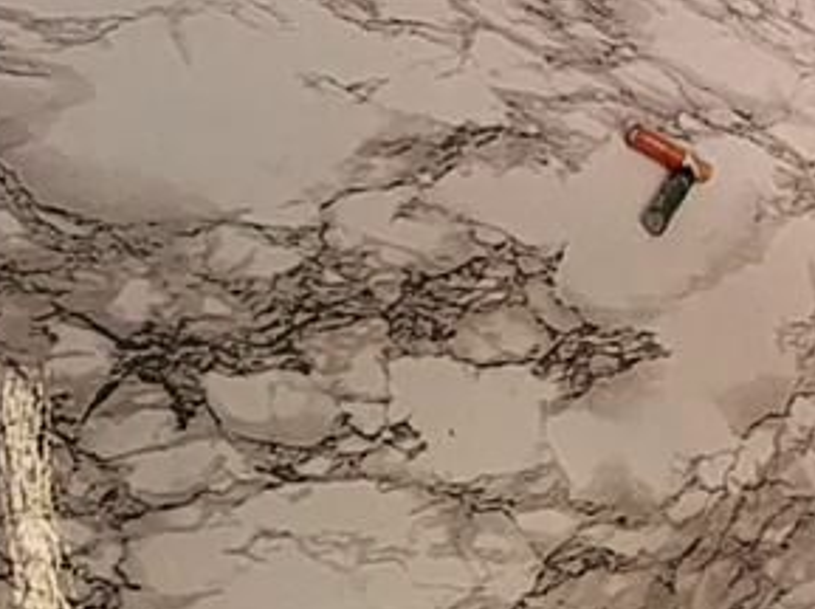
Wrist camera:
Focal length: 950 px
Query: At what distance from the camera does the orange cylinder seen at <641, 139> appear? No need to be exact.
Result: approximately 40 centimetres
